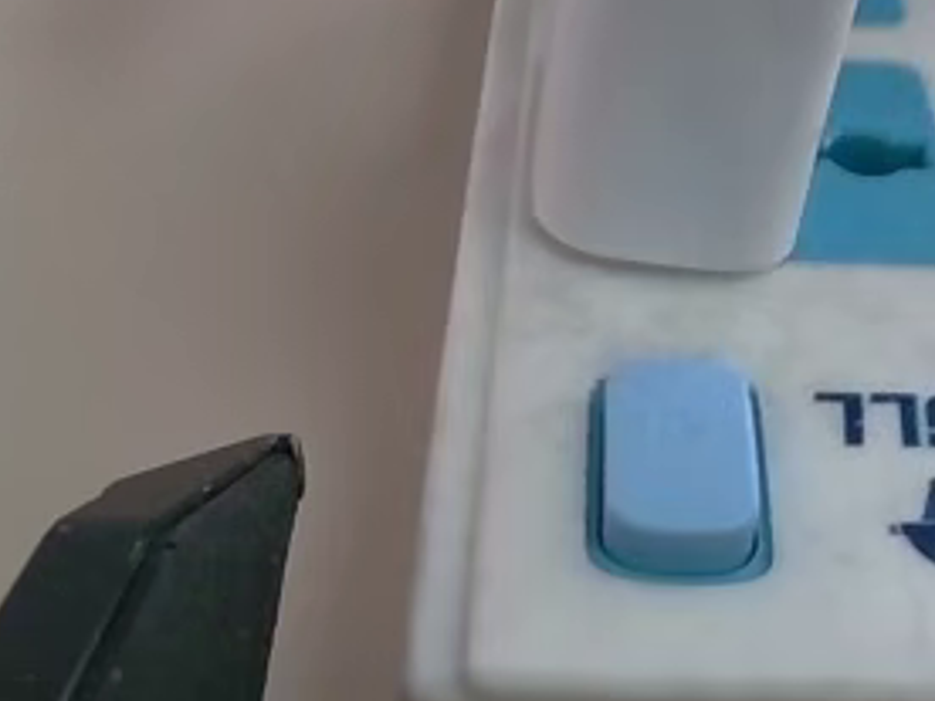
From where the picture was taken, the blue switch is about 96 millimetres away.
The width of the blue switch is 12 millimetres.
